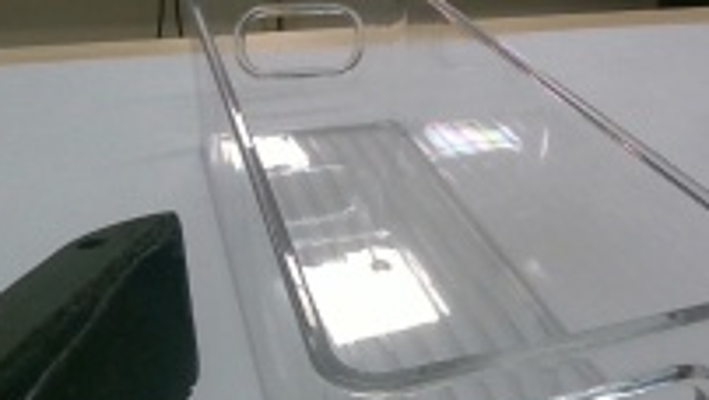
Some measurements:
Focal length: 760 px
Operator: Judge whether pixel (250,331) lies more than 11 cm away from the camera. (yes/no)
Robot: Yes.
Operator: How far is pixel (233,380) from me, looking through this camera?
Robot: Pixel (233,380) sits about 23.0 cm away.
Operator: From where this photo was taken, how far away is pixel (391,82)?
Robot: 36.2 cm from the camera.
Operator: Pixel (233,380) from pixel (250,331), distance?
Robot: roughly 1.6 cm
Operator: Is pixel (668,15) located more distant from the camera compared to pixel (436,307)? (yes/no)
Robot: Yes.
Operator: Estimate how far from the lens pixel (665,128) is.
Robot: Somewhere near 38.3 cm.
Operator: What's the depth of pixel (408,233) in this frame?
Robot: 28.8 cm, roughly.
